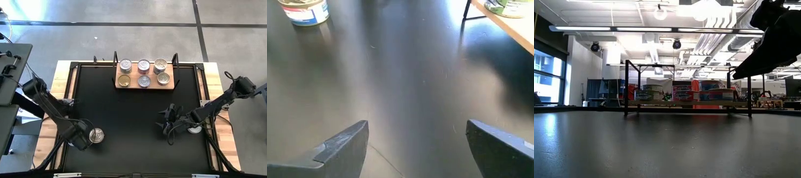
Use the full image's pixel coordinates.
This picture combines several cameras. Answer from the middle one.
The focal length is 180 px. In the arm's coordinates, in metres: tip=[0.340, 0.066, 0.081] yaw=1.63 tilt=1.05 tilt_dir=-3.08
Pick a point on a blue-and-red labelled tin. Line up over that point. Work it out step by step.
Blue-and-red labelled tin: at (306, 11)
Where the gripper would land: (414, 172)
Error right in the image ≈ -0.194 m
Error up in the image ≈ 0.278 m
Image right, in the arm's axes = (cos(yaw), sin(yaw)) = (cos(1.63), sin(1.63)) = (-0.059, 0.998)
Image up, in the arm's axes = (-sin(yaw), cos(yaw)) = (-0.998, -0.059)
Move = error right × image right + error up × image up = -0.194 × (-0.059, 0.998) + 0.278 × (-0.998, -0.059) = (-0.266, -0.210) m
New position = tip + move = (0.340, 0.066) + (-0.266, -0.210) = (0.074, -0.144) m
Length of the move = √((-0.266)² + (-0.210)²) = 0.339 m
Lined up before moving (within 0.02 m)? 0.339 ≥ 0.02, so no
